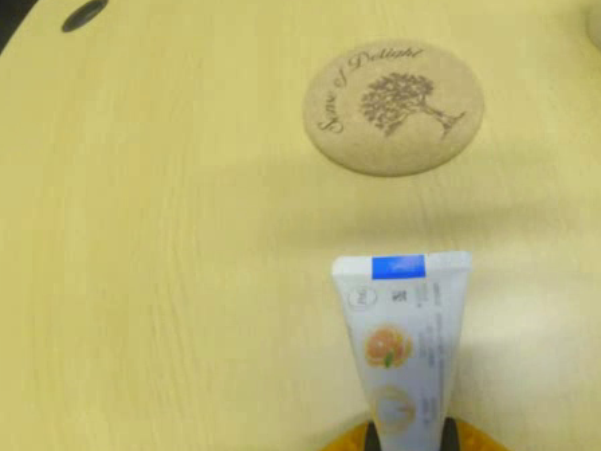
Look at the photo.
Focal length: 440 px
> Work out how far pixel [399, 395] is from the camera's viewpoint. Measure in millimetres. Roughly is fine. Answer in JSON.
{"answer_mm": 103}
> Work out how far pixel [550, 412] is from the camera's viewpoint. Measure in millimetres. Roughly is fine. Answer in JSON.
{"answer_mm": 122}
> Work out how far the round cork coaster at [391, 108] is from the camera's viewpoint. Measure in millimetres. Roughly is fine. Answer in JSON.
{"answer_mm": 189}
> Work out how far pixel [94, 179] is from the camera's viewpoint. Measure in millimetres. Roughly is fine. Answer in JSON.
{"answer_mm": 228}
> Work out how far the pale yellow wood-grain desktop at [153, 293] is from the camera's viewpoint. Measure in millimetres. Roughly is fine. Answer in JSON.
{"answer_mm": 186}
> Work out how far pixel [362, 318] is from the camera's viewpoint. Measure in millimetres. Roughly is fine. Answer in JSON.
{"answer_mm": 109}
